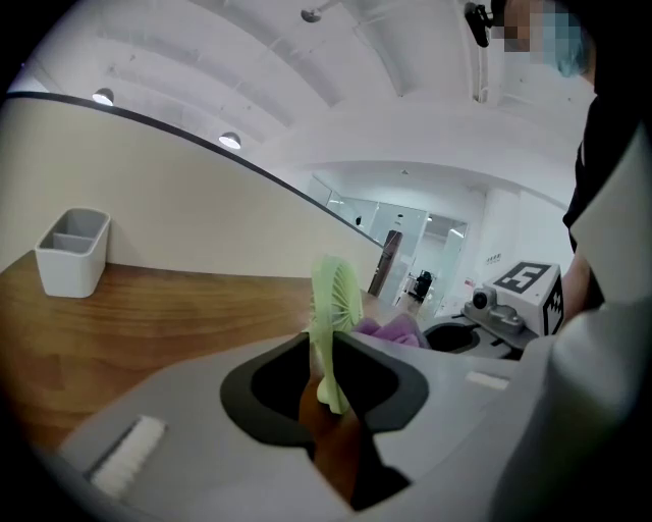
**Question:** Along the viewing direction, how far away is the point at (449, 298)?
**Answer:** 254 cm

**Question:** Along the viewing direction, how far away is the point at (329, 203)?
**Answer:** 442 cm

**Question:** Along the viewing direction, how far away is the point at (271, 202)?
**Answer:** 37 cm

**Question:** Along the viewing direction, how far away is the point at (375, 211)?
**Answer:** 391 cm

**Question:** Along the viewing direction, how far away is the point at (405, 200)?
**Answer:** 335 cm

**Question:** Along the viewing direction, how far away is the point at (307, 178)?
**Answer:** 351 cm

